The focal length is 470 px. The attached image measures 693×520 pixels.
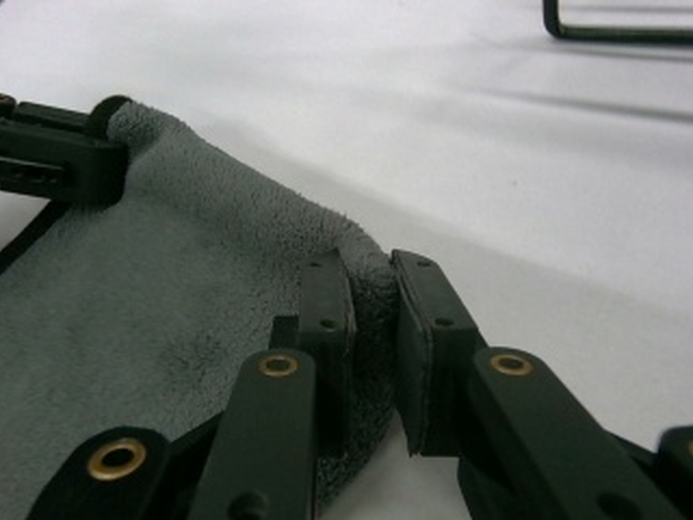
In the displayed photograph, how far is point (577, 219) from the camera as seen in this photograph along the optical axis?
12.2cm

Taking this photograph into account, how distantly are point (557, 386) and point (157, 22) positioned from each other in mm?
288

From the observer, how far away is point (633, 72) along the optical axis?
0.136 meters

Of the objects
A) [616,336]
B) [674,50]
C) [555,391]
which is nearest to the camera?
[555,391]

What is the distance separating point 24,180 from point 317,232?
112 mm

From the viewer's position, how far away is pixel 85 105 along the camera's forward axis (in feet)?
0.822

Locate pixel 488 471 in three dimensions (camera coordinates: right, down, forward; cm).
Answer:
(2.0, 3.0, 6.9)

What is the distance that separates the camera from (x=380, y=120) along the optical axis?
164 millimetres

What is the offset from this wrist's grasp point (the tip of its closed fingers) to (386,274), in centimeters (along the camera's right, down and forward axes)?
(0.4, -0.3, -1.3)

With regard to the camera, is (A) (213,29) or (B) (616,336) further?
(A) (213,29)

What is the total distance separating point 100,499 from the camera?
0.159ft

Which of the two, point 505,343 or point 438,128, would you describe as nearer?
point 505,343

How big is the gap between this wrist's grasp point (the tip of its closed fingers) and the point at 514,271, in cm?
4.0

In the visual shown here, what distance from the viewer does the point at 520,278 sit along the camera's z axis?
4.72 inches

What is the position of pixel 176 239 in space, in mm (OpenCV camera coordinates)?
(-57, -7, 156)

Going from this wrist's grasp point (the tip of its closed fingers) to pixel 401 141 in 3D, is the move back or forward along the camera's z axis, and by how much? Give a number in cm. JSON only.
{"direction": "forward", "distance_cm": 4.3}

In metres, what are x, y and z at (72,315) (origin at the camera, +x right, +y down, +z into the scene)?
(-0.098, 0.020, 0.164)

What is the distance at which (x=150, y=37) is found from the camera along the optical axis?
26.0 centimetres

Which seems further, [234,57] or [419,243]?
[234,57]

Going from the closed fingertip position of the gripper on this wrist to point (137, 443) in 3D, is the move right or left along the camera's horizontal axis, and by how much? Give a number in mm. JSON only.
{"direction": "left", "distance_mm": 30}

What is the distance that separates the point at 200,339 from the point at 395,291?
0.212 ft

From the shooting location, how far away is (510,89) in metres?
0.149

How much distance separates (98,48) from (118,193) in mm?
165

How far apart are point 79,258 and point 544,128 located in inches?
6.50

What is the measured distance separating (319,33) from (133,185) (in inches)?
4.01

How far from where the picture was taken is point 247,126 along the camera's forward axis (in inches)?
7.43

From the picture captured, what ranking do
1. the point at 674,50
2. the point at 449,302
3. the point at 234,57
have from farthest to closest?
the point at 234,57
the point at 674,50
the point at 449,302
